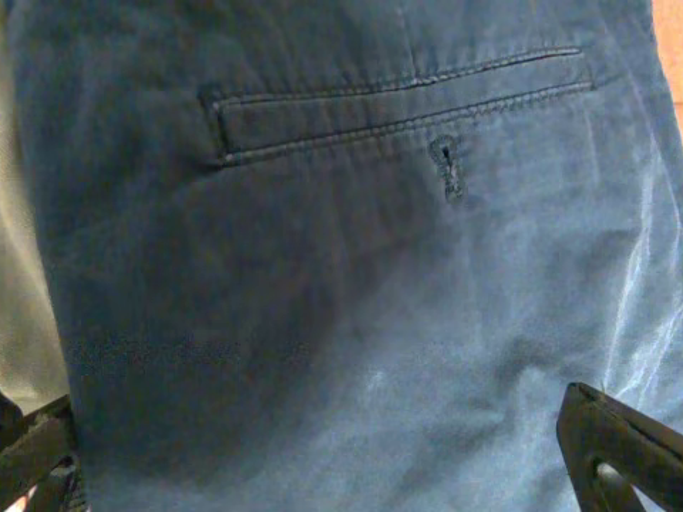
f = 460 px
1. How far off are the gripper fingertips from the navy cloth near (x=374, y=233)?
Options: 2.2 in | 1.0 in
2.2 in
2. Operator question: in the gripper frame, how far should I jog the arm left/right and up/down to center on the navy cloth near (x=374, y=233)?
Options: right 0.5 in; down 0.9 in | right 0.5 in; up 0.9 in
right 0.5 in; up 0.9 in
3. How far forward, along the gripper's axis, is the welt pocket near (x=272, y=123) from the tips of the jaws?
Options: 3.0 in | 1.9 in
1.9 in
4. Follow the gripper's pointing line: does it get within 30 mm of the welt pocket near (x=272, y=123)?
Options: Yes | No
No
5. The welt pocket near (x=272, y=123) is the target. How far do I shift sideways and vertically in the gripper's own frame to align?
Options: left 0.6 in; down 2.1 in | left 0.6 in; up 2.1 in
left 0.6 in; up 2.1 in
